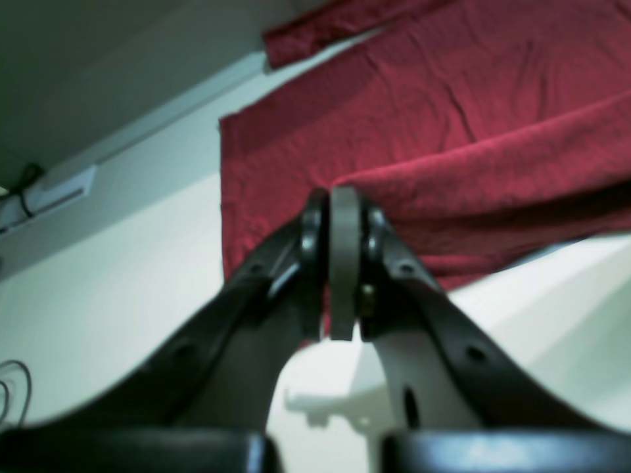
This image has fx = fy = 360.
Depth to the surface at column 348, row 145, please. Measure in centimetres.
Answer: About 38.9 cm from the camera.
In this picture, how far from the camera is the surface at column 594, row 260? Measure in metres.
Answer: 0.225 m from the camera.
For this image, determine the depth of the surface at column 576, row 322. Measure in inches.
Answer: Roughly 8.5 in from the viewpoint.
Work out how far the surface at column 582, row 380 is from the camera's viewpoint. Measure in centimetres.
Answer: Looks like 19.9 cm.
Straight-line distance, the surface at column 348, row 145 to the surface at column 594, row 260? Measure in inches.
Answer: Straight line: 9.9 in.
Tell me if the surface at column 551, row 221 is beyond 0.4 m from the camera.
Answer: No.
